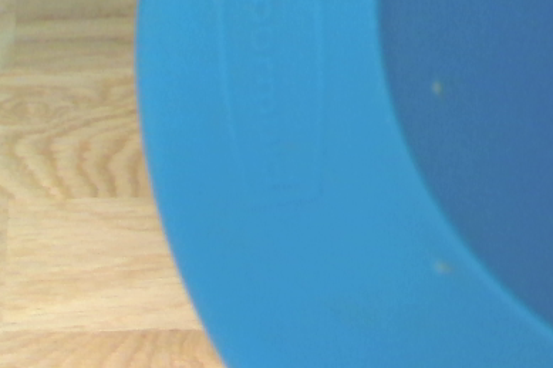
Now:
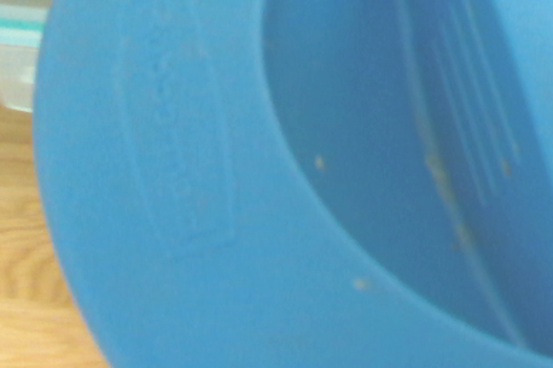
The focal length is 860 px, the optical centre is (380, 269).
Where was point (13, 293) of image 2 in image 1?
[114, 191]
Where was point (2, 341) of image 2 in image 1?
[112, 245]
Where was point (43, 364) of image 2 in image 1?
[159, 264]
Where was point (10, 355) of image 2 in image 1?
[124, 259]
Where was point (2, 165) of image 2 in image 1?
[74, 47]
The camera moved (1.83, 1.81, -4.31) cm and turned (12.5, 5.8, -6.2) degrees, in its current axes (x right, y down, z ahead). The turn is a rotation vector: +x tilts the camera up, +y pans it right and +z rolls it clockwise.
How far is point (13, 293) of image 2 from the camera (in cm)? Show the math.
Same point in image 1: (114, 191)
Lens distortion: small
Corrected for the turn = (114, 191) rotated by (-12.5, -5.8, 6.2) degrees = (15, 345)
Disparity in y = 345 - 293 = 52 px
Pixels from centre = 345 - 269 = 76 px
Depth = (focal length * move down - pixels from centre * move ahead) / disparity = (860 * 1.81 - 76 * (-4.31)) / 52 = (1556.6 - (-327.56)) / 52 = 1884.16 / 52 = 36.2 cm
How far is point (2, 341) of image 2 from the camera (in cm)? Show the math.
Same point in image 1: (112, 245)
Lens distortion: small
Corrected for the turn = (112, 245) rotated by (-12.5, -5.8, 6.2) degrees = (2, 402)
Disparity in y = 402 - 341 = 61 px
Pixels from centre = 402 - 269 = 133 px
Depth = (focal length * move down - pixels from centre * move ahead) / disparity = (860 * 1.81 - 133 * (-4.31)) / 61 = (1556.6 - (-573.23)) / 61 = 2129.83 / 61 = 34.9 cm
